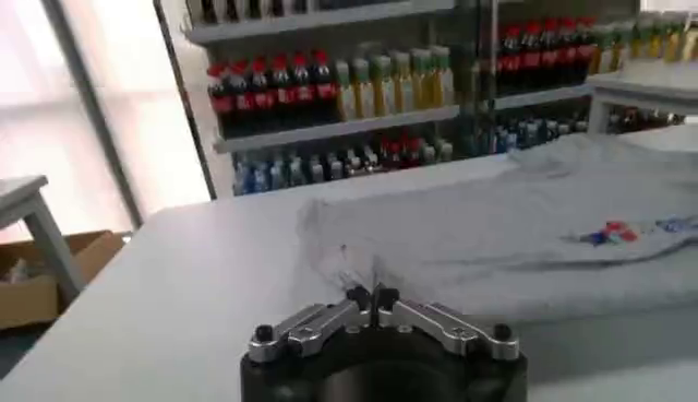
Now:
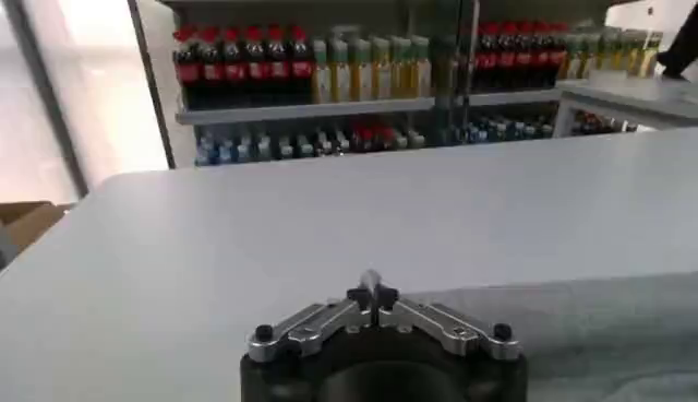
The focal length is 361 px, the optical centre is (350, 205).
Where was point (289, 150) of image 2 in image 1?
[319, 168]
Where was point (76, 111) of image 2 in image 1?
[128, 147]
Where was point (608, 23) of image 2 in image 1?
[643, 7]
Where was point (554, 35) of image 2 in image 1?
[581, 29]
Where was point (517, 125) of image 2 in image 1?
[549, 123]
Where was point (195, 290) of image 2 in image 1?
[228, 314]
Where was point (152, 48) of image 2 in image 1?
[188, 85]
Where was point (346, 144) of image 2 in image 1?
[374, 158]
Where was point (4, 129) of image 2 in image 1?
[71, 169]
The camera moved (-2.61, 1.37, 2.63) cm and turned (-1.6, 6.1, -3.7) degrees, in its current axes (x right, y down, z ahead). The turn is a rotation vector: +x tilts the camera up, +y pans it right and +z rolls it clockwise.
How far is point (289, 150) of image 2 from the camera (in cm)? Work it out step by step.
Match in image 1: (319, 168)
Lens distortion: small
Without the rotation = (319, 168) rotated by (1.6, -6.1, 3.7) degrees = (282, 154)
Shift in x = 282 - 289 = -7 px, too small to triangulate
Depth by eye ~ 128.1 cm
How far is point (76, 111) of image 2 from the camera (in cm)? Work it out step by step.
Match in image 1: (128, 147)
Lens distortion: small
Without the rotation = (128, 147) rotated by (1.6, -6.1, 3.7) degrees = (75, 115)
Shift in y = 115 - 111 = 4 px, too small to triangulate
Depth by eye ~ 164.3 cm
